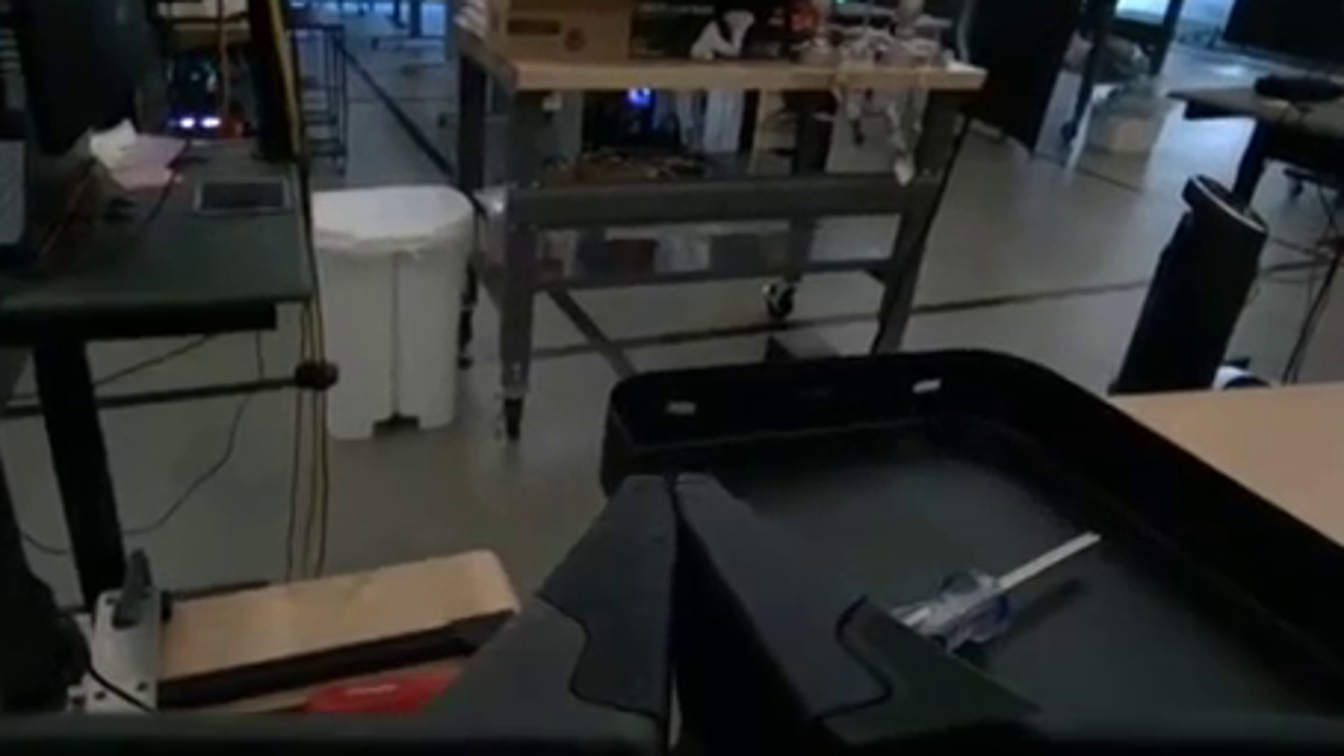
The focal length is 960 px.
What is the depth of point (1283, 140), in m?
2.256
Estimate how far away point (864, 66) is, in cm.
231.4
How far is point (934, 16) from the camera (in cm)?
261.4
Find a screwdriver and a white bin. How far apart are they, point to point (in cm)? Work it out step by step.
Screwdriver: pixel (961, 615), depth ≈ 31.7 cm
White bin: pixel (391, 228), depth ≈ 228.5 cm
Gap across the image ≈ 67.6 cm
Depth gap = 228.5 - 31.7 = 196.8 cm
Total distance = √(gap across the image² + depth gap²) = √(67.6² + 196.8²) = 208.1 cm
